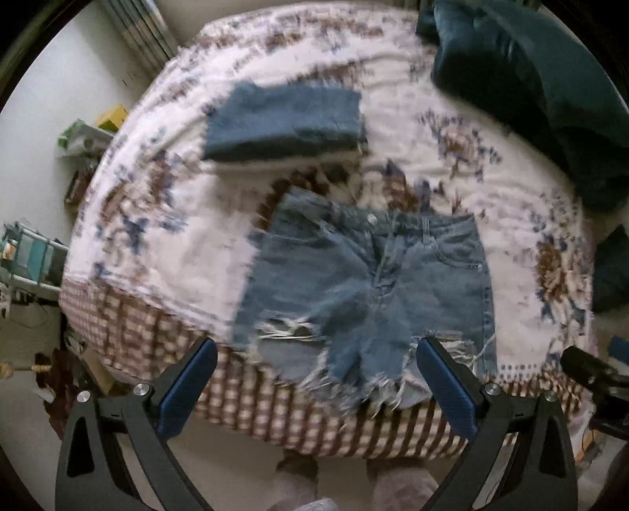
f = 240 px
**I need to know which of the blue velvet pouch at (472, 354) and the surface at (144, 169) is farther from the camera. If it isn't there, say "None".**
None

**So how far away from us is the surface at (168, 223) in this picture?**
Roughly 0.550 meters from the viewpoint.

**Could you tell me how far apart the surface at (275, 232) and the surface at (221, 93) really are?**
About 0.635 meters apart.

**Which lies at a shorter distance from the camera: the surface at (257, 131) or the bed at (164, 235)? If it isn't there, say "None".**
Looks like the surface at (257, 131).

